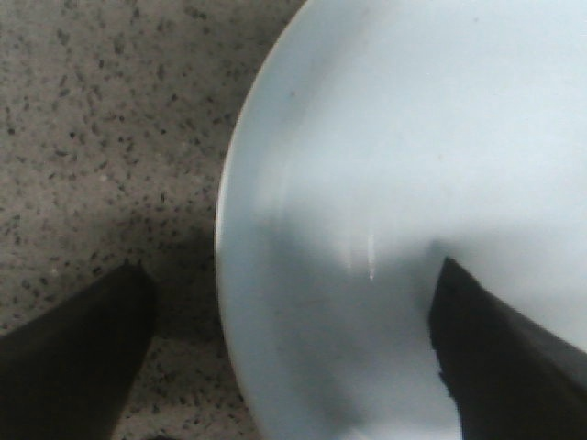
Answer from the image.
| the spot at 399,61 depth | 5.1 inches |
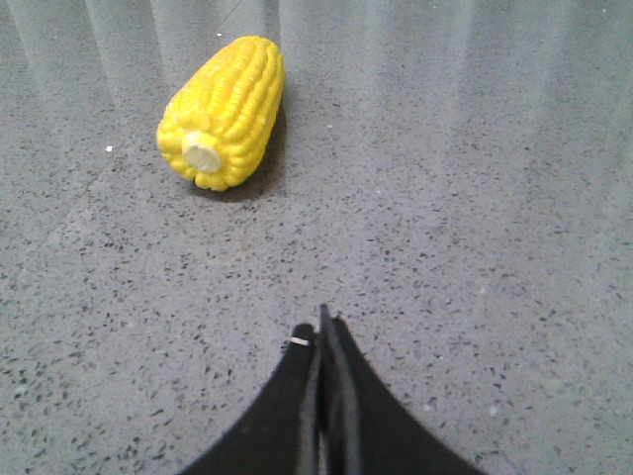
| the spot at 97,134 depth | 11.7 inches |
